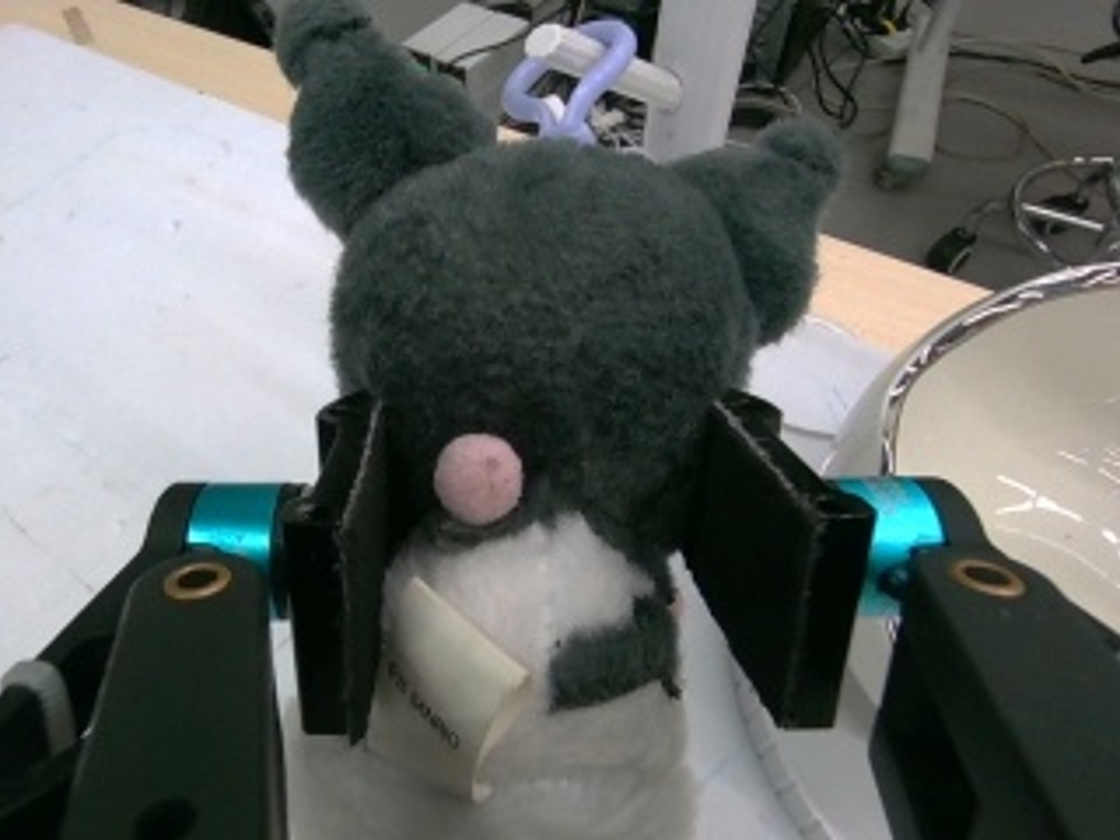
Operator: the small paper tag located at 449,687, width
Robot: The true width of the small paper tag located at 449,687 is 1.6 cm.
Operator: Depth comparison between the white bowl located at 1037,407 and the small paper tag located at 449,687: which is farther?
Robot: In terms of distance to the camera, between the white bowl located at 1037,407 and the small paper tag located at 449,687 the larger belongs to the white bowl.
Operator: what depth is the dark plush toy located at 572,278 at
Robot: Seen from the camera, the dark plush toy located at 572,278 lies at a depth of 8.5 cm.
